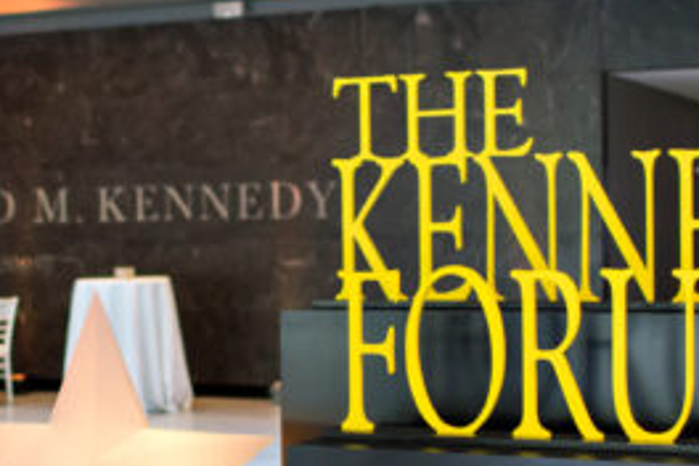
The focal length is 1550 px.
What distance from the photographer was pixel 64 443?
12.5 feet

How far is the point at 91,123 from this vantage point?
1298 cm

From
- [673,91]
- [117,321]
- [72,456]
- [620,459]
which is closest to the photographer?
[620,459]

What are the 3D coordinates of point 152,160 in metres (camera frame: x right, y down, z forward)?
(-1.63, -0.60, 12.78)

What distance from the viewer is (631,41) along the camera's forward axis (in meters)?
11.4

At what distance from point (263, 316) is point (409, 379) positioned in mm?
9008

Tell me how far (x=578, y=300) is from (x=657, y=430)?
0.33 meters

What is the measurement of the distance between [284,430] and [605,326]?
822 millimetres

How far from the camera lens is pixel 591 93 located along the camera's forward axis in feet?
37.6

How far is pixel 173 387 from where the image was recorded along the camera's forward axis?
11268 millimetres

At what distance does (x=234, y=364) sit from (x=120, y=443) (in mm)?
8829

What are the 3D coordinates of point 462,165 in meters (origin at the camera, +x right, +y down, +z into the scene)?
(0.24, -0.14, 3.37)

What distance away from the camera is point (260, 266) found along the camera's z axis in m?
12.5

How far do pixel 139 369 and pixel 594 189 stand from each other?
800 centimetres

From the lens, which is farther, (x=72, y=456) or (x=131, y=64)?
(x=131, y=64)

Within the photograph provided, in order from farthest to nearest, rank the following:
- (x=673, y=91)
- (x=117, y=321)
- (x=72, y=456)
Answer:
(x=673, y=91)
(x=117, y=321)
(x=72, y=456)

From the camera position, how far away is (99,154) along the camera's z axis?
12944 millimetres

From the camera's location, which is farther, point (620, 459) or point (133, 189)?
point (133, 189)

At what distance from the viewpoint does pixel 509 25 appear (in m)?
11.7

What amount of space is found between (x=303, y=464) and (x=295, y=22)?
9303mm

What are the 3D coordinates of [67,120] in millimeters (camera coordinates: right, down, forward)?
(-2379, -949, 13056)

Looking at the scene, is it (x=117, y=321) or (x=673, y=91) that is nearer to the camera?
(x=117, y=321)

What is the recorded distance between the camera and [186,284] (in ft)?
41.6
